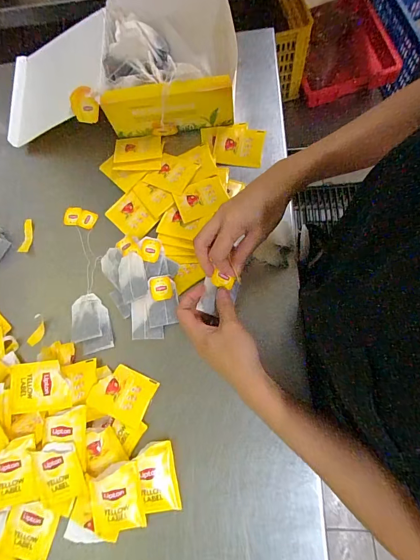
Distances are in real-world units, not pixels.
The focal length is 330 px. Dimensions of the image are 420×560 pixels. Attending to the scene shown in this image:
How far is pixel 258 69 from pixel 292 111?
0.964 m

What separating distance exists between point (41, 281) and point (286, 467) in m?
0.405

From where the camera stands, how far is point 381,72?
126.5cm

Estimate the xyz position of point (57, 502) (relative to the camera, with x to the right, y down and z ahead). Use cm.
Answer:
(-17.3, 24.9, 38.7)

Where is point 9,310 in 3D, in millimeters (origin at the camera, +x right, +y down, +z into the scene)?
(-287, 41, 472)

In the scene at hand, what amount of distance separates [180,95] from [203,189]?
0.421 ft

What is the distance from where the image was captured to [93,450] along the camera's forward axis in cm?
39.2

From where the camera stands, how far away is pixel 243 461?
38.7 centimetres

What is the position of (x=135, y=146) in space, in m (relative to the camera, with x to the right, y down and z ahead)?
(-0.115, -0.203, 0.489)

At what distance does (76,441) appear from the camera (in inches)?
15.52

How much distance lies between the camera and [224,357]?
32.4 centimetres

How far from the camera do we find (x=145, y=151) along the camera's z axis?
1.600 feet

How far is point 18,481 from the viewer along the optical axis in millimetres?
391

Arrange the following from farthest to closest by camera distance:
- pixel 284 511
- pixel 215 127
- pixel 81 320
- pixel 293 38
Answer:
pixel 293 38, pixel 215 127, pixel 81 320, pixel 284 511

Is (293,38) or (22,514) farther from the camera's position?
(293,38)

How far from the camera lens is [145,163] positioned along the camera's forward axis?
0.480 m

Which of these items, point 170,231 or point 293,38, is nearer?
point 170,231

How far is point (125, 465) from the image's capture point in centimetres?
37.8

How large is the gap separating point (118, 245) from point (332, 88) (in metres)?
1.282

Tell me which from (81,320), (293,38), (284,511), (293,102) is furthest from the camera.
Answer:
(293,102)

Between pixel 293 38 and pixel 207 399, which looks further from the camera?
pixel 293 38

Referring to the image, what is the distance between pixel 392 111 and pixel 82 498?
525 mm

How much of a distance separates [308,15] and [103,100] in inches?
40.44
